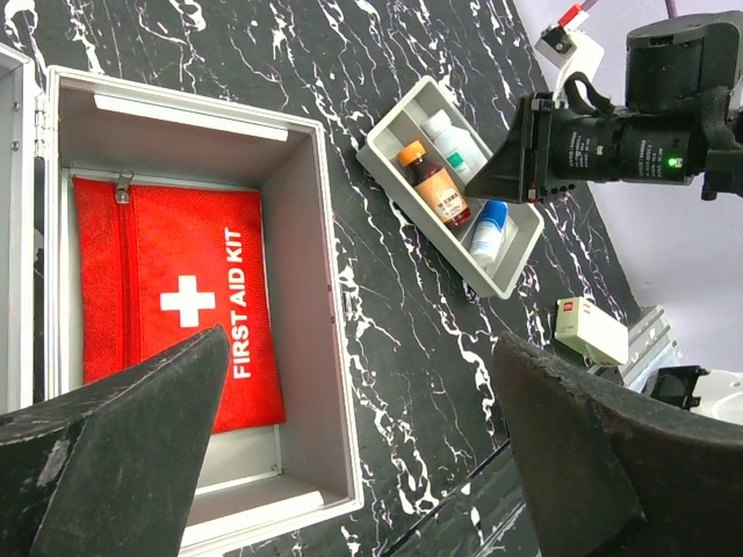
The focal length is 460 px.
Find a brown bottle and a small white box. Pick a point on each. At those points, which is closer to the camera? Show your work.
Brown bottle: at (434, 186), depth ≈ 47.5 cm
Small white box: at (586, 330), depth ≈ 57.7 cm
Depths: 47.5 < 57.7
Closer: brown bottle
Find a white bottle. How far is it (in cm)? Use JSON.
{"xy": [455, 144], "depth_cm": 50.5}
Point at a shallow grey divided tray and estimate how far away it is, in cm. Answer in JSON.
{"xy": [398, 128], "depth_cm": 50.0}
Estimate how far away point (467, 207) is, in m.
0.488
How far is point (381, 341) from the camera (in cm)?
44.6
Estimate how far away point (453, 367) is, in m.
0.489
